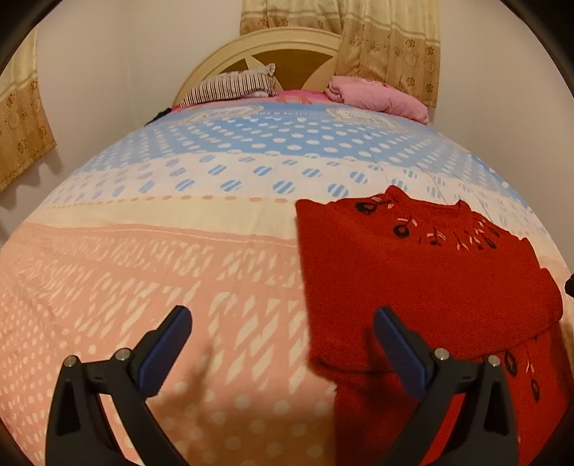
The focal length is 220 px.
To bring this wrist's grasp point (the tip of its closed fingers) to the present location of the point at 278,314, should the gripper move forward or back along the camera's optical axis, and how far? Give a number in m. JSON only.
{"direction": "forward", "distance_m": 0.032}

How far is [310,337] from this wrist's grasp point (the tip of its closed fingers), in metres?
0.043

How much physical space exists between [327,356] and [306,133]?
509mm

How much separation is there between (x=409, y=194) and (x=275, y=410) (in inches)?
13.09

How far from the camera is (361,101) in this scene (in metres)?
0.902

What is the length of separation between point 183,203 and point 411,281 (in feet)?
0.918

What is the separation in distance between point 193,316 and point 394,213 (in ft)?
0.824

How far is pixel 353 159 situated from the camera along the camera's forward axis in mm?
385

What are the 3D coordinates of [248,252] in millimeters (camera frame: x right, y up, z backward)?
(-31, -7, -209)

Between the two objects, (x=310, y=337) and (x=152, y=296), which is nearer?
(x=310, y=337)

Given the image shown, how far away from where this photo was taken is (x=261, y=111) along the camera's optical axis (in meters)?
0.737

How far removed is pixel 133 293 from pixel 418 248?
0.959 feet

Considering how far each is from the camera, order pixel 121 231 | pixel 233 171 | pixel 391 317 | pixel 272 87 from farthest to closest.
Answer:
pixel 272 87 > pixel 233 171 > pixel 121 231 > pixel 391 317

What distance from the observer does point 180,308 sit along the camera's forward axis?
0.101 m

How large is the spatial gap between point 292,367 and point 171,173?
34.8 cm

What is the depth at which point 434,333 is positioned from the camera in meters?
0.131

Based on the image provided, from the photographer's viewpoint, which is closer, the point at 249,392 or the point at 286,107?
the point at 249,392

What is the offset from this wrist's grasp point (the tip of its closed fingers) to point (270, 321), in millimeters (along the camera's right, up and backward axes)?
(-7, -22, -28)

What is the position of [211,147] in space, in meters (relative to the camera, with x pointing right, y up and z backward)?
(-0.150, 0.211, -0.425)

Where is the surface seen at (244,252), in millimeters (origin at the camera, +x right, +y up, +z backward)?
(-35, -7, -209)

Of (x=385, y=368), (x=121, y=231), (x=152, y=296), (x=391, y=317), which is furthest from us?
(x=121, y=231)

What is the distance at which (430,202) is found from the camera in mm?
273

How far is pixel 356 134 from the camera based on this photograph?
20.15 inches

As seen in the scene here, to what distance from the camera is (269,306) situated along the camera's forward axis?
16.8cm

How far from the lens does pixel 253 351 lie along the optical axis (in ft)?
0.460

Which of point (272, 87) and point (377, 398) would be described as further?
point (272, 87)

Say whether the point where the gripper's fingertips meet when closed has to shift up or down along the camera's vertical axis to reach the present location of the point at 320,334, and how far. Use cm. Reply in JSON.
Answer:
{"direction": "down", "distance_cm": 2.6}
